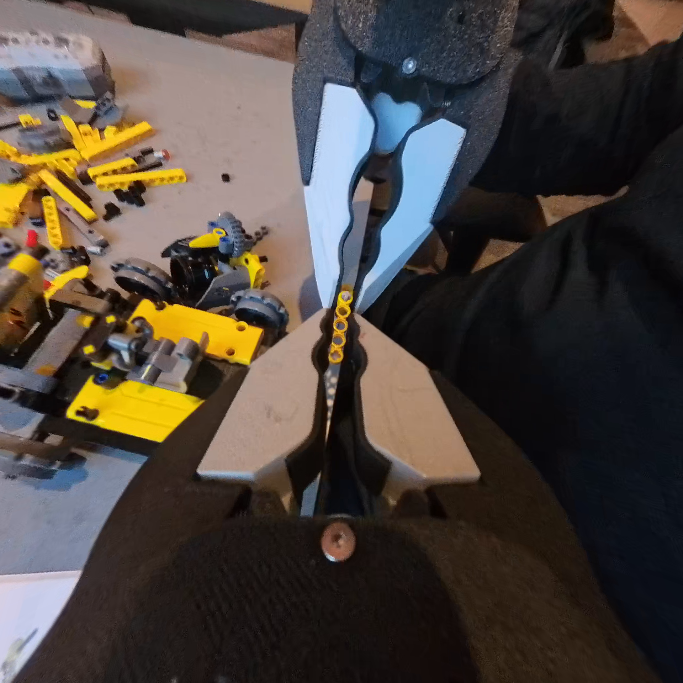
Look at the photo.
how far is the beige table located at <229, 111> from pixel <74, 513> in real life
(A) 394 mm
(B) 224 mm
(A) 394 mm
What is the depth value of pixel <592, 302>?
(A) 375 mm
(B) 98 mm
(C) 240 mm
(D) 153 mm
(D) 153 mm
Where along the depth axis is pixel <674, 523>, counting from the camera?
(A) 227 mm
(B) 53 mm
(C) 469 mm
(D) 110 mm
(D) 110 mm
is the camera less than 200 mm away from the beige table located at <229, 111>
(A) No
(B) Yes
(A) No
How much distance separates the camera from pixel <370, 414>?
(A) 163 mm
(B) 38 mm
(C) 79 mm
(C) 79 mm
